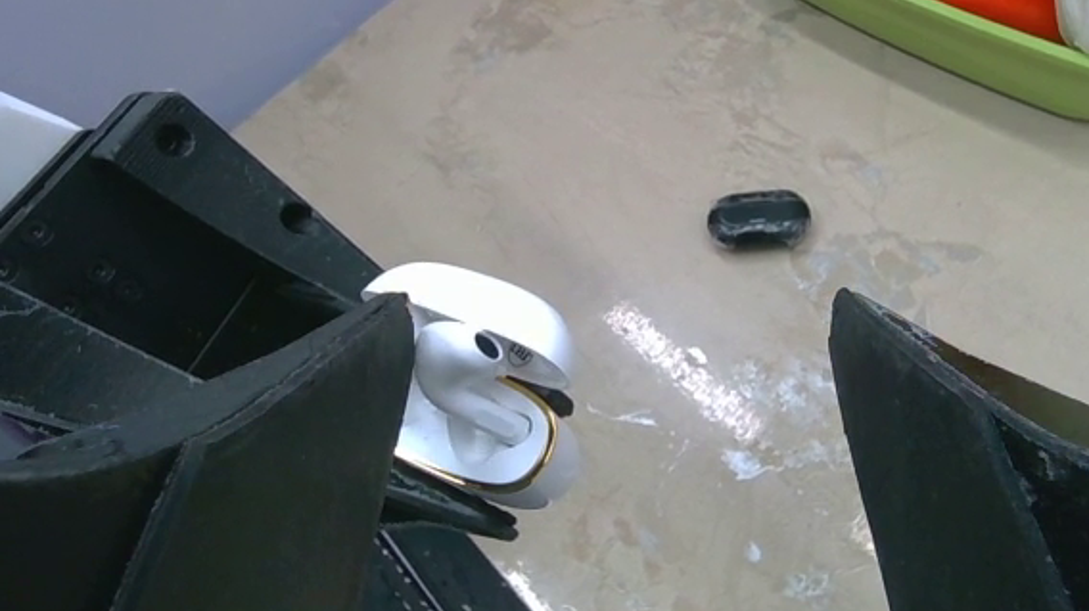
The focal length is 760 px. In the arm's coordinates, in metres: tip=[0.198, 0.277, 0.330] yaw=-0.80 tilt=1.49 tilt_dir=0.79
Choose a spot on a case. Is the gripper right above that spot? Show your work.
Case: pixel (503, 322)
Where the gripper would land: (768, 581)
Offset right in the picture ≈ -0.023 m
Offset up in the picture ≈ -0.002 m
Picture right, in the arm's axes = (cos(yaw), sin(yaw)) = (cos(-0.80), sin(-0.80)) = (0.697, -0.717)
Picture up, in the arm's axes = (-sin(yaw), cos(yaw)) = (0.717, 0.697)
Move = offset right · picture right + offset up · picture up = -0.023 · (0.697, -0.717) + (-0.002) · (0.717, 0.697) = (-0.017, 0.015) m
Goal = tip + move = (0.198, 0.277) + (-0.017, 0.015) = (0.181, 0.292) m
Length of the move = √((-0.017)² + 0.015²) = 0.023 m
Lined up (within 0.02 m)? 0.023 ≥ 0.02, so no
